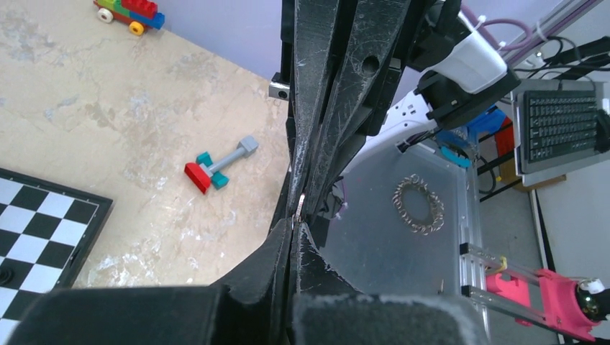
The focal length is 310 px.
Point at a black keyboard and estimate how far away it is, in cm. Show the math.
Position in the image: (560, 113)
Opposite edges: (559, 90), (559, 155)
Size in the image = 155 - 90 = 65 px
True size: about 12.7 cm
Distance = focal length * true size / size in the image = 310 * 12.7 / 65 = 60.6 cm
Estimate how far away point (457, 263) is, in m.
0.801
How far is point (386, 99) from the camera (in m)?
0.182
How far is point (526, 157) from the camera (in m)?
0.546
